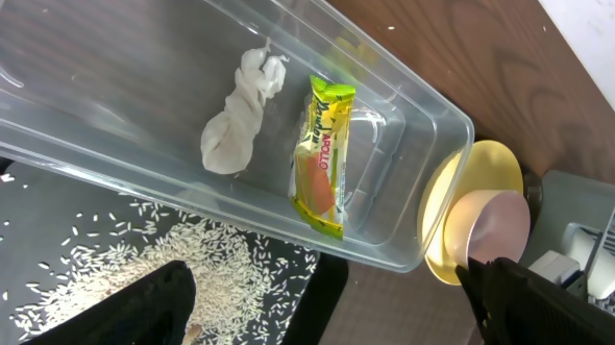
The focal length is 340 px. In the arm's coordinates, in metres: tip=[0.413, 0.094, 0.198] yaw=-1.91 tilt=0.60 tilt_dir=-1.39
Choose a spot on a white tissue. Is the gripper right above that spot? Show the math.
White tissue: pixel (239, 116)
Spot straight below the gripper: (210, 168)
Offset right in the picture ≈ 0.022 m
Offset up in the picture ≈ 0.036 m
Picture right, in the arm's axes = (cos(yaw), sin(yaw)) = (cos(-1.91), sin(-1.91)) = (-0.333, -0.943)
Picture up, in the arm's axes = (-sin(yaw), cos(yaw)) = (0.943, -0.333)
Move = offset right × picture right + offset up × picture up = 0.022 × (-0.333, -0.943) + 0.036 × (0.943, -0.333) = (0.027, -0.033) m
New position = tip + move = (0.413, 0.094) + (0.027, -0.033) = (0.440, 0.061) m
Length of the move = √(0.027² + (-0.033)²) = 0.043 m
Lined up (within 0.02 m)? 0.043 ≥ 0.02, so no
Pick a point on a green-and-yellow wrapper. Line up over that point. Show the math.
Green-and-yellow wrapper: pixel (324, 157)
Spot straight below the gripper: (210, 168)
Offset right in the picture ≈ 0.079 m
Offset up in the picture ≈ 0.005 m
Picture right, in the arm's axes = (cos(yaw), sin(yaw)) = (cos(-1.91), sin(-1.91)) = (-0.333, -0.943)
Picture up, in the arm's axes = (-sin(yaw), cos(yaw)) = (0.943, -0.333)
Move = offset right × picture right + offset up × picture up = 0.079 × (-0.333, -0.943) + 0.005 × (0.943, -0.333) = (-0.022, -0.076) m
New position = tip + move = (0.413, 0.094) + (-0.022, -0.076) = (0.391, 0.018) m
Length of the move = √((-0.022)² + (-0.076)²) = 0.079 m
Lined up before moving (within 0.02 m)? 0.079 ≥ 0.02, so no
